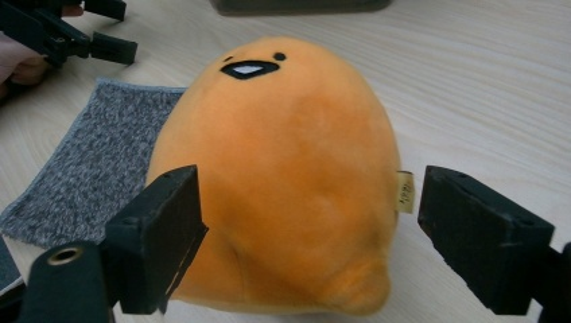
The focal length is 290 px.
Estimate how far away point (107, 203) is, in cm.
21.7
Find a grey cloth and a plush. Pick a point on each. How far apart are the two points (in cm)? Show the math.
Grey cloth: pixel (88, 182), depth ≈ 23.1 cm
Plush: pixel (300, 234), depth ≈ 10.3 cm
Gap in the image plane ≈ 16.2 cm
Depth gap = 23.1 - 10.3 = 12.8 cm
Straight-line distance = sqrt(gap in the image plane^2 + depth gap^2) = sqrt(16.2^2 + 12.8^2) = 20.6 cm
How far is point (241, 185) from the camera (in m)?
0.100
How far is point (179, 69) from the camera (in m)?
0.293
